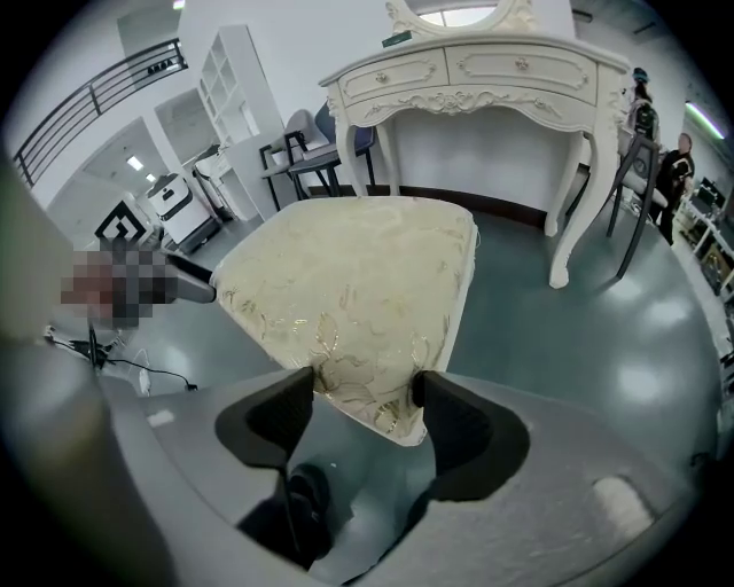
- Depth reading at the surface at x=227, y=158?
(a) 1919 mm
(b) 920 mm
- b
- Depth reading at the surface at x=497, y=194?
(a) 1347 mm
(b) 747 mm
(c) 2430 mm
- b
- Depth reading at the surface at x=319, y=443?
(a) 394 mm
(b) 113 mm
(c) 736 mm
(d) 211 mm
- a
- Depth reading at the surface at x=350, y=404?
(a) 27 mm
(b) 48 mm
(c) 15 mm
(d) 86 mm
- d
- Depth reading at the surface at x=239, y=173?
(a) 490 mm
(b) 1039 mm
- b
- Depth reading at the surface at x=496, y=157?
(a) 1329 mm
(b) 614 mm
- b
